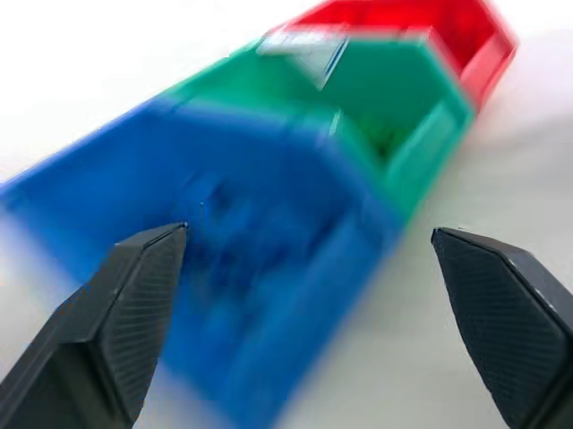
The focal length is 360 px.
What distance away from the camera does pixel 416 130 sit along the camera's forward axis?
0.207 m

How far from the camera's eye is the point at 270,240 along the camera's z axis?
0.662 ft

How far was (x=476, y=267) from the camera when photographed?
3.10 inches

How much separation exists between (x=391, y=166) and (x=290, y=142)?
2.14 inches

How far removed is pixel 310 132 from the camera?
0.531 ft

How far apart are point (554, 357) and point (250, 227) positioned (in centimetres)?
16.6

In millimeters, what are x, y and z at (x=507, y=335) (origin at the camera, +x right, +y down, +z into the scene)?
(43, 23, 68)

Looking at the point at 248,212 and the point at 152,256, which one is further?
the point at 248,212

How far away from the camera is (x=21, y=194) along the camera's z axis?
0.191m

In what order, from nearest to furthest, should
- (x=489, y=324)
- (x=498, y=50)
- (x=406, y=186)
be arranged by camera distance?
(x=489, y=324) < (x=406, y=186) < (x=498, y=50)

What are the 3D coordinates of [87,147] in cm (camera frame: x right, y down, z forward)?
(-12.1, -4.1, 21.3)

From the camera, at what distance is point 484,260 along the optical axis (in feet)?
0.248

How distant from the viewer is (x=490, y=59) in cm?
27.8

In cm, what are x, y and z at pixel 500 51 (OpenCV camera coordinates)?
(17.7, -13.7, 28.9)

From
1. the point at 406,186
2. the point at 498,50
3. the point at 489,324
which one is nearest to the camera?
the point at 489,324

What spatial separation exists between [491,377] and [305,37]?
0.878ft

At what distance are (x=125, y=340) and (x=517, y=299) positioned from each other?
0.073 m

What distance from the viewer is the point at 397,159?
0.611ft

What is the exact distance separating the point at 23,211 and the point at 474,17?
0.367 m

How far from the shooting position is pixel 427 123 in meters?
0.212

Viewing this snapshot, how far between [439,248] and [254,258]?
12.0cm

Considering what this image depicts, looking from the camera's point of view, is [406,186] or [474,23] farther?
[474,23]

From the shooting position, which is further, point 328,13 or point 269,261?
point 328,13
